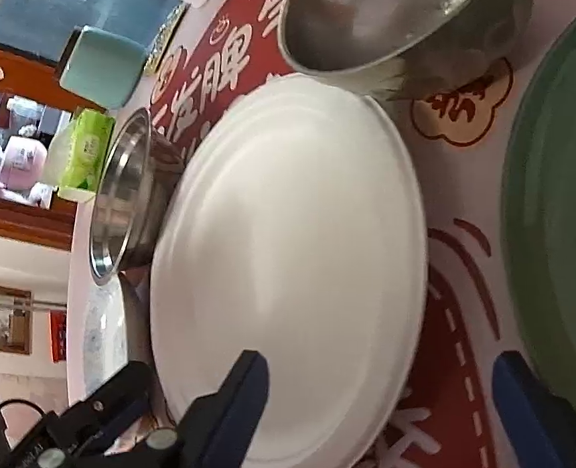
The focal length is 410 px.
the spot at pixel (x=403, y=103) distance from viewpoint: 18 cm
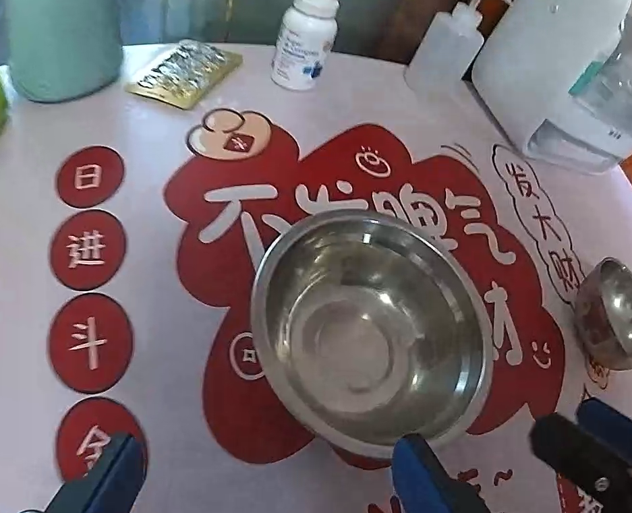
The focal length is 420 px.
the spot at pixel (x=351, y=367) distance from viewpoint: 26 cm
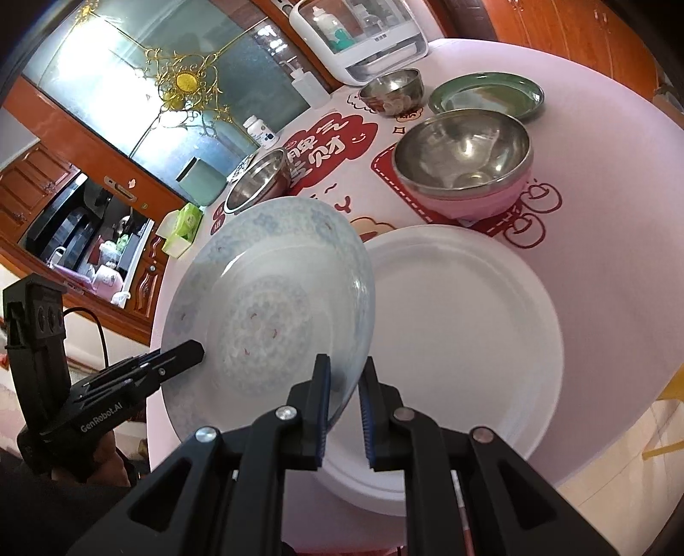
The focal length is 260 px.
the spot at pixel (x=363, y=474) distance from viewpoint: 15 cm
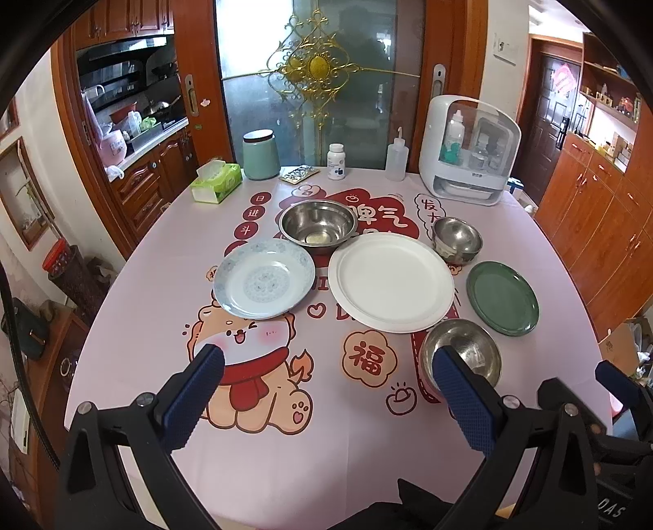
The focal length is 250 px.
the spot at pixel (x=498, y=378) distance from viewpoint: 25 cm
